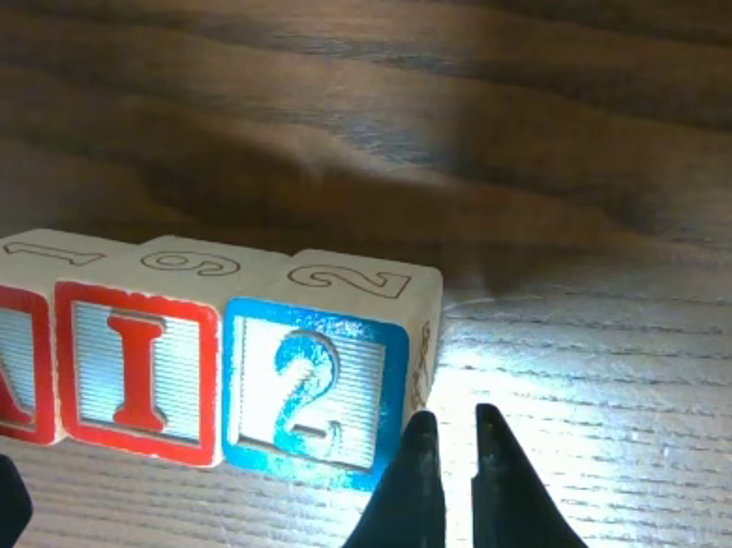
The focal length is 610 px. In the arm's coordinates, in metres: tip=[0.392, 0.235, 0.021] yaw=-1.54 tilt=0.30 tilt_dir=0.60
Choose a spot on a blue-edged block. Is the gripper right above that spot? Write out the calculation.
Blue-edged block: pixel (276, 329)
Spot straight below the gripper: (462, 391)
Error right in the picture ≈ -0.024 m
Error up in the picture ≈ 0.021 m
Picture right, in the arm's axes = (cos(yaw), sin(yaw)) = (cos(-1.54), sin(-1.54)) = (0.031, -1.000)
Picture up, in the arm's axes = (-sin(yaw), cos(yaw)) = (1.000, 0.031)
Move = error right × picture right + error up × picture up = -0.024 × (0.031, -1.000) + 0.021 × (1.000, 0.031) = (0.020, 0.025) m
Goal = tip + move = (0.392, 0.235) + (0.020, 0.025) = (0.412, 0.260) m
Distance to move = √(0.020² + 0.025²) = 0.032 m
Lined up (within 0.02 m)? 0.032 ≥ 0.02, so no
